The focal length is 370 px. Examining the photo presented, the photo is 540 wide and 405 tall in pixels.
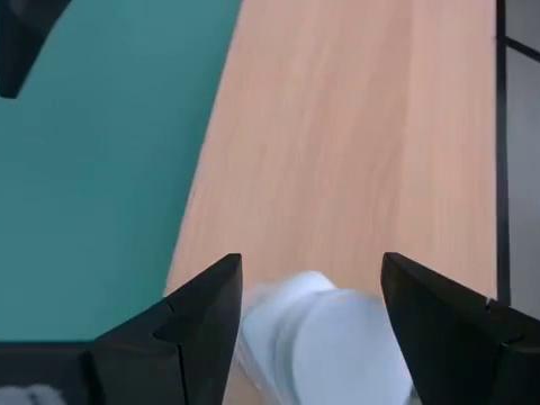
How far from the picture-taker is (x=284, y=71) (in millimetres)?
217

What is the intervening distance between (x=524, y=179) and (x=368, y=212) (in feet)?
6.197

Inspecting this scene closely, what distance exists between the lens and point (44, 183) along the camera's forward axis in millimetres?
296

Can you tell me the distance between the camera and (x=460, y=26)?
0.910ft

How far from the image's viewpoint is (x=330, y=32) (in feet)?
0.772

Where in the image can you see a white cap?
(331,349)

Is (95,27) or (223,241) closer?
(223,241)

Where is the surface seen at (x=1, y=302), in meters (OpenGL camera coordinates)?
(-0.197, -0.073, -0.268)

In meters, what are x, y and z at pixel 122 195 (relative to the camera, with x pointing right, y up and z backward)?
(-0.126, 0.006, -0.313)

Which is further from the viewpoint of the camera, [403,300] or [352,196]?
[352,196]

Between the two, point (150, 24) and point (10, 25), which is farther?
point (150, 24)

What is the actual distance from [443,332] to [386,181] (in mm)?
157

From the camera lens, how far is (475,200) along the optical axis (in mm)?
239

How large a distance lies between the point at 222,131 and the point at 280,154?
3.4 cm

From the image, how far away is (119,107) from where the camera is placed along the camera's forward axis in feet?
1.082

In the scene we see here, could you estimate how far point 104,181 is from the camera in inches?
12.23

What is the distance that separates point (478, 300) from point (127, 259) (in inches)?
11.04

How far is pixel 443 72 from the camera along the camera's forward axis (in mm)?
259
